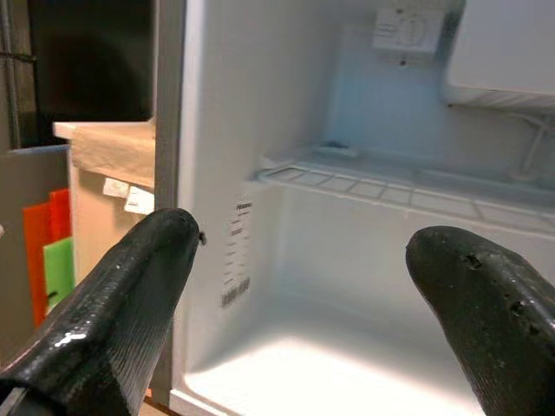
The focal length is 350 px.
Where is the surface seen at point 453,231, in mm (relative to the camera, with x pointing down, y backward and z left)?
(7, -87, -44)

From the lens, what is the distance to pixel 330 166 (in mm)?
448

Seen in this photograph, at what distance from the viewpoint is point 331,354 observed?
383 mm

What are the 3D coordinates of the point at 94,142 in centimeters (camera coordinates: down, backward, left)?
(-14.8, -86.2, 45.0)

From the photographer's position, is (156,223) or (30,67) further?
(30,67)

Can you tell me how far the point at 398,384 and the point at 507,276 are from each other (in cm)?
34.2

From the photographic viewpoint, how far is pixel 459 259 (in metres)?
0.078

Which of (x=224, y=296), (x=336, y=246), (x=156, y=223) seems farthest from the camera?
(x=336, y=246)

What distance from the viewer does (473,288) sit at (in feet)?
0.240

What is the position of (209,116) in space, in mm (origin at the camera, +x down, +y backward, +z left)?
(-68, -278, 54)

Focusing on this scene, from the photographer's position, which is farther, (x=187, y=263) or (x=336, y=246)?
(x=336, y=246)

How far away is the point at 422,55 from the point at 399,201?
0.821 feet

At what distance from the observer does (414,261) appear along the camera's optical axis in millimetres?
97

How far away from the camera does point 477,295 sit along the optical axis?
72 mm

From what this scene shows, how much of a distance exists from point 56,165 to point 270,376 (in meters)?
0.901

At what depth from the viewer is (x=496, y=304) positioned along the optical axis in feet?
0.219

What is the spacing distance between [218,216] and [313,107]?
0.789ft

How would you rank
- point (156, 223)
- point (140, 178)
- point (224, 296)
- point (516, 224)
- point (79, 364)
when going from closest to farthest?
point (79, 364) < point (156, 223) < point (516, 224) < point (224, 296) < point (140, 178)

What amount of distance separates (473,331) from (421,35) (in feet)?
1.499

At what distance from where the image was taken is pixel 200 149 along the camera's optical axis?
0.277 meters

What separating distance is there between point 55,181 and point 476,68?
40.76 inches

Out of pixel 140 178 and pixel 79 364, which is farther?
pixel 140 178

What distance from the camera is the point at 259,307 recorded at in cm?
43.1
